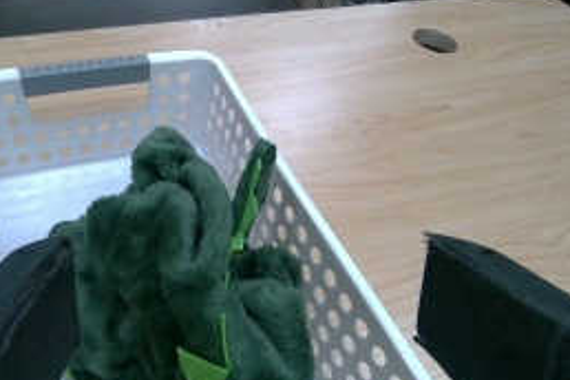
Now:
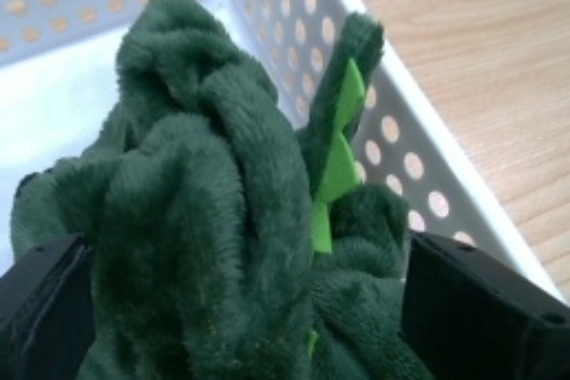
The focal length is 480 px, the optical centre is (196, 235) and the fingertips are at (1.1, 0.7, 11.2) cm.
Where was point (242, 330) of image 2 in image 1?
[191, 265]
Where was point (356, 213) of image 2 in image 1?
[268, 261]
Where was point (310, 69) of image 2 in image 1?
[239, 170]
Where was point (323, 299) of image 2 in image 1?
[241, 291]
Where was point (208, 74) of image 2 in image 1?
[183, 164]
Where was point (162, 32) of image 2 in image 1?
[160, 143]
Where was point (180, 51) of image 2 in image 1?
[169, 152]
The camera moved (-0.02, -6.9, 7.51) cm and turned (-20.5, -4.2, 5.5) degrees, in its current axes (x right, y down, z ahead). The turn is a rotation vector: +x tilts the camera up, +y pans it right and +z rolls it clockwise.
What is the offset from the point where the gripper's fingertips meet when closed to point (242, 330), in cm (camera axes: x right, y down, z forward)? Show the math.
In image 1: (191, 265)
Lens distortion: small
Corrected for the turn = (191, 265) rotated by (20.5, 4.2, -5.5) degrees = (222, 88)
Parallax in y = 88 - 330 = -242 px
Pixels from centre = 88 - 235 = -147 px
Depth = (focal length × move down - pixels from centre × move ahead) / parallax = (480 × (-6.9) - (-147) × 7.51) / (-242) = (-3312 - (-1103.97)) / (-242) = -2208.03 / (-242) = 9.1 cm
Right of the camera = (x - centre x) × depth / focal length = (242 - 196) × 9.1 / 480 = 0.9 cm
Down from the camera = (y - centre y) × depth / focal length = (330 - 235) × 9.1 / 480 = 1.8 cm
From the fingertips = (right, down, depth) - fingertips = (0.9, 1.8, 9.1) - (1.1, 0.7, 11.2) = (-0.2, 1.1, -2.1) cm
Would closing now pinch that exact spot? yes
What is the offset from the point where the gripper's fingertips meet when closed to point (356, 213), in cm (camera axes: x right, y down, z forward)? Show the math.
In image 1: (268, 261)
Lens distortion: small
Corrected for the turn = (268, 261) rotated by (20.5, 4.2, -5.5) degrees = (303, 74)
Parallax in y = 74 - 213 = -139 px
Pixels from centre = 74 - 235 = -161 px
Depth = (focal length × move down - pixels from centre × move ahead) / parallax = (480 × (-6.9) - (-161) × 7.51) / (-139) = (-3312 - (-1209.11)) / (-139) = -2102.89 / (-139) = 15.1 cm
Right of the camera = (x - centre x) × depth / focal length = (356 - 196) × 15.1 / 480 = 5.0 cm
Down from the camera = (y - centre y) × depth / focal length = (213 - 235) × 15.1 / 480 = -0.7 cm
From the fingertips = (right, down, depth) - fingertips = (5.0, -0.7, 15.1) - (1.1, 0.7, 11.2) = (3.9, -1.4, 3.9) cm
Would closing now pinch that exact spot? no
